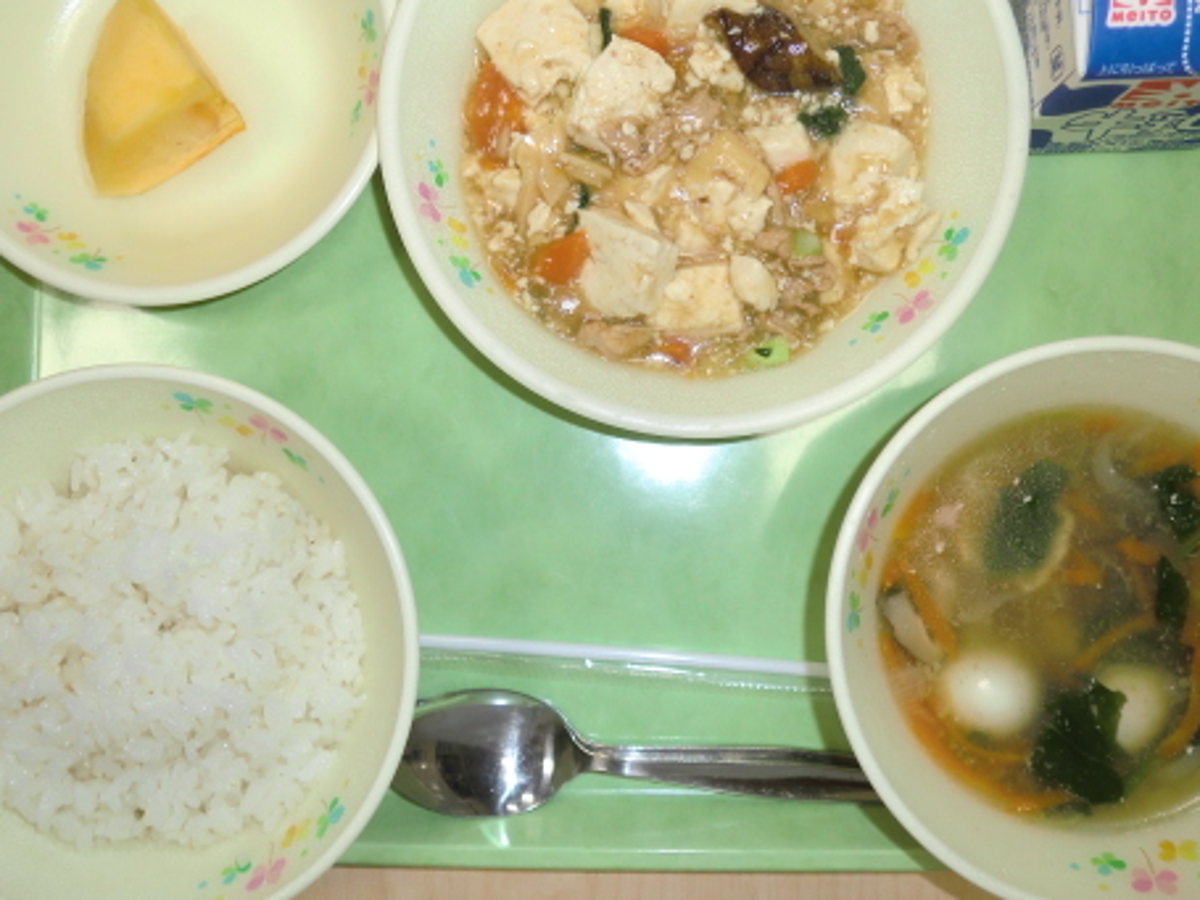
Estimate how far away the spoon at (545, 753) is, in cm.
33.2
